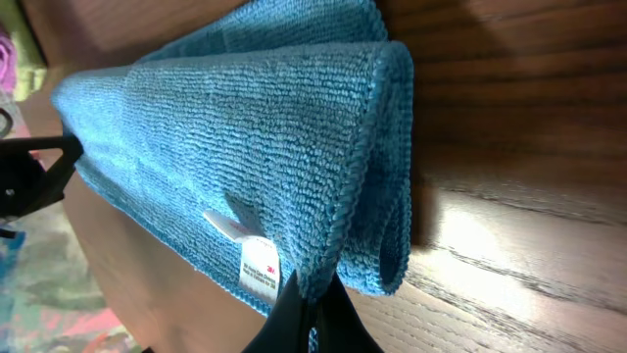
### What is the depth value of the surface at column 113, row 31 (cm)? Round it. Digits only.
23

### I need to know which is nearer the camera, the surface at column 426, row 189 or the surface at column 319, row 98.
surface at column 319, row 98

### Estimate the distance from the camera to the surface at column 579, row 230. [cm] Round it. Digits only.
8

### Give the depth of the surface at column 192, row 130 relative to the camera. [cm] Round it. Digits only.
13

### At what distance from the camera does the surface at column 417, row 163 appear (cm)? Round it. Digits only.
11

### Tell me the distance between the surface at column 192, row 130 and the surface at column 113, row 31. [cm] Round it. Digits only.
17

